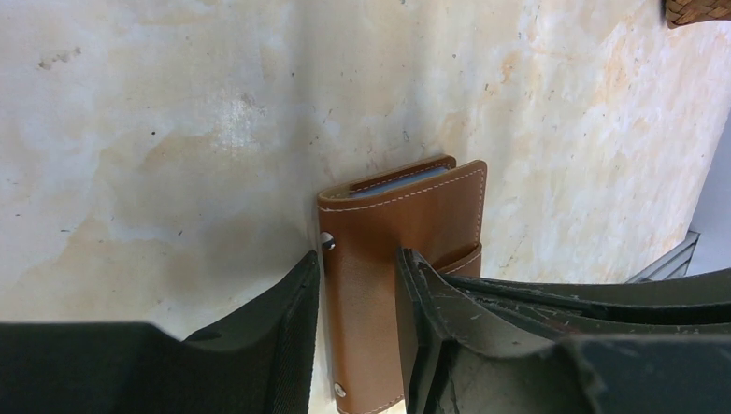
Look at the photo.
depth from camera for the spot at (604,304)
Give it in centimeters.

The spot at (604,304) sits about 13 cm away.

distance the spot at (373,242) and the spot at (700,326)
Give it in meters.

Somewhere around 0.10 m.

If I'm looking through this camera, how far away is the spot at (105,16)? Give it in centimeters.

9 cm, roughly.

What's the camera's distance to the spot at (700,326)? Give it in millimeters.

Close to 112 mm.

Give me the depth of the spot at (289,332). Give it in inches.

3 in or so.

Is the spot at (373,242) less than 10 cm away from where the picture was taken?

Nope.

